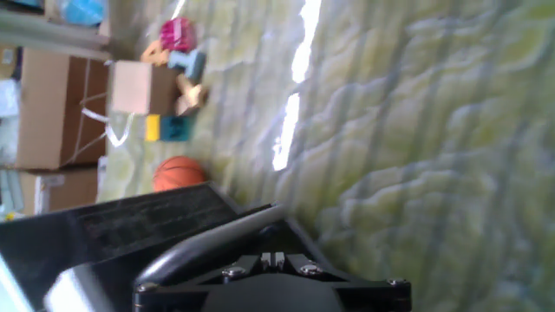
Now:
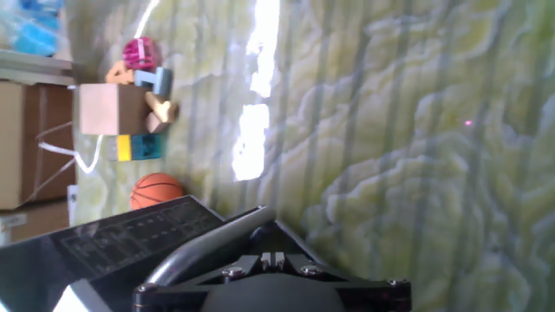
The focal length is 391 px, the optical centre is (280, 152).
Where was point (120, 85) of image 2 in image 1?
[153, 66]
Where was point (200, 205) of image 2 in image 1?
[216, 195]
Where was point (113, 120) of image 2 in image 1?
[143, 101]
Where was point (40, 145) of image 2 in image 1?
[83, 110]
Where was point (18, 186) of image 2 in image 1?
[59, 148]
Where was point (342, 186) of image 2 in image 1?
[361, 191]
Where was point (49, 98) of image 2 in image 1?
[92, 67]
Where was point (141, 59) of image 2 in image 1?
[177, 40]
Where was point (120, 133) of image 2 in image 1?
[149, 113]
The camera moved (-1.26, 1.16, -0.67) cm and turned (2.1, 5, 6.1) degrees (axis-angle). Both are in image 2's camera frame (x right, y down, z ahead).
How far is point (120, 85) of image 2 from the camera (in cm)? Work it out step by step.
In image 1: (153, 66)
Lens distortion: small
Without the rotation = (153, 66) rotated by (-2.1, -5, -6.1) degrees = (107, 94)
Parallax in x = 107 − 120 = -13 px
Pixels from centre = 107 − 280 = -173 px
Depth = (focal length × move right − pixels from centre × move ahead) / parallax = (391 × (-1.26) − (-173) × (-0.67)) / (-13) = (-492.66 − 115.91) / (-13) = -608.57 / (-13) = 46.8 cm
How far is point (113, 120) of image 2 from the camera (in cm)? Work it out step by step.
In image 1: (143, 101)
Lens distortion: small
Without the rotation = (143, 101) rotated by (-2.1, -5, -6.1) degrees = (100, 131)
Parallax in x = 100 − 113 = -13 px
Pixels from centre = 100 − 280 = -180 px
Depth = (focal length × move right − pixels from centre × move ahead) / parallax = (391 × (-1.26) − (-180) × (-0.67)) / (-13) = (-492.66 − 120.6) / (-13) = -613.26 / (-13) = 47.2 cm
